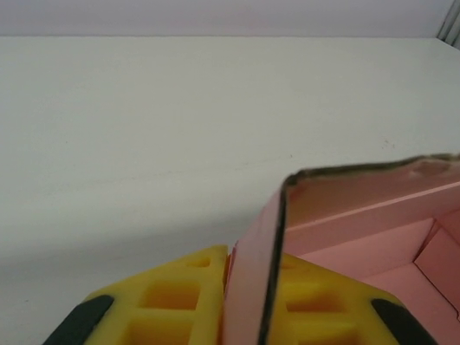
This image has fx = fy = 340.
Question: How far would the fingers have to move in a straight line to touch the box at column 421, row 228? Report lengths in centimetres. Answer in a sentence.
Answer: The gap from the gripper tips to the box is around 15.1 centimetres.

